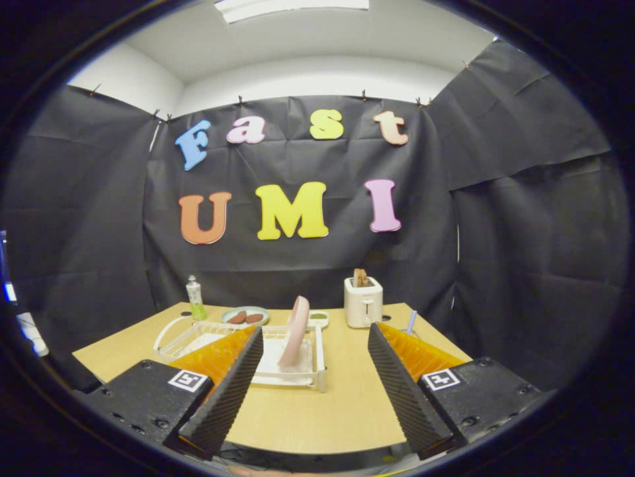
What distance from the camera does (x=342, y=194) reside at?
1.047 metres

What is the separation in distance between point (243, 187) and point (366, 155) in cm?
68.2

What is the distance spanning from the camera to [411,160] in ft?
3.401

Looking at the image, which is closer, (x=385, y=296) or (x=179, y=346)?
(x=179, y=346)

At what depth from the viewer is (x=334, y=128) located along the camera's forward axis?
3.462 feet

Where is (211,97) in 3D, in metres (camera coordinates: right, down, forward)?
(-0.751, -1.162, 1.039)

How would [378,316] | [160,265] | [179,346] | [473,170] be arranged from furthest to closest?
[160,265]
[473,170]
[378,316]
[179,346]

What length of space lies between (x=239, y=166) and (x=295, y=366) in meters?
1.052

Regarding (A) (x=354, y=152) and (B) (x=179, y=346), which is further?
(A) (x=354, y=152)

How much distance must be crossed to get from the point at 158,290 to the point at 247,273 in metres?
0.606

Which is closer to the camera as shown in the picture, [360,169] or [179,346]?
[179,346]

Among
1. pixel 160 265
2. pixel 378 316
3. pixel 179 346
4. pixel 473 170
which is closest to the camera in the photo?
pixel 179 346

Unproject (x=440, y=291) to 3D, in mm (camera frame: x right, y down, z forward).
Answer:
(684, 333, 1004)

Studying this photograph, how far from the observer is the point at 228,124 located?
1.015 m

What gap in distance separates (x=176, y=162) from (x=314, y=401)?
4.615 feet

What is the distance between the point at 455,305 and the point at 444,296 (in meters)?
0.097

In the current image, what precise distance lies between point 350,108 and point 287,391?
150.5 cm

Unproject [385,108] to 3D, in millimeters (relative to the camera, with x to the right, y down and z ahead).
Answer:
(440, -962, 1075)

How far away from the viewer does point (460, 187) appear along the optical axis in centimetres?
94.7

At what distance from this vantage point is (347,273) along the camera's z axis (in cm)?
102.5

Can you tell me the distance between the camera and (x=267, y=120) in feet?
3.381

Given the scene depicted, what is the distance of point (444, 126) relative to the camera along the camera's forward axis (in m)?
0.954

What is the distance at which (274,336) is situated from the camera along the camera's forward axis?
595 mm
